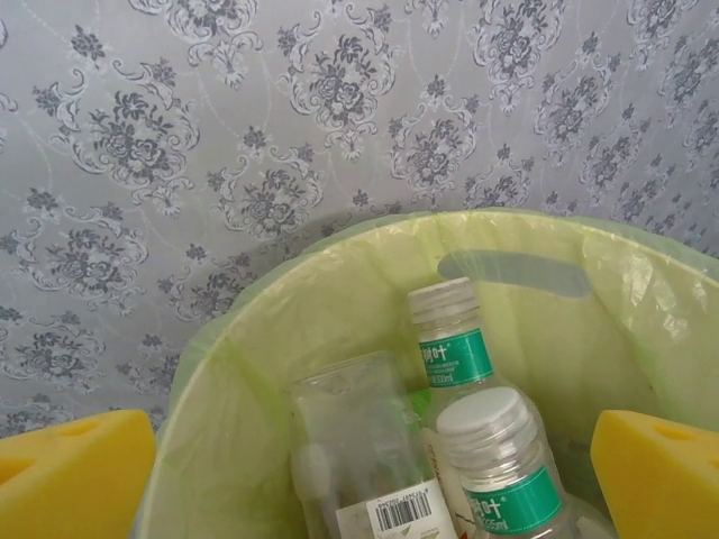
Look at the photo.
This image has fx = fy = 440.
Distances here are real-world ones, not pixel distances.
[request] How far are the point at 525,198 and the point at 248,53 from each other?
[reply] 252 millimetres
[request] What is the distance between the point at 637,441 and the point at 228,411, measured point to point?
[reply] 175 millimetres
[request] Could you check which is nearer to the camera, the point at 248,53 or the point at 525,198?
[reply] the point at 248,53
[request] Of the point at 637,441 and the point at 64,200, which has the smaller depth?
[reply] the point at 637,441
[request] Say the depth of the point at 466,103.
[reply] 289 millimetres
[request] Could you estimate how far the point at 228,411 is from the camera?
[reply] 207 millimetres
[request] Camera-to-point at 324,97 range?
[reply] 251 millimetres
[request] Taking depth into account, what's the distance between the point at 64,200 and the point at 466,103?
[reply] 246 millimetres
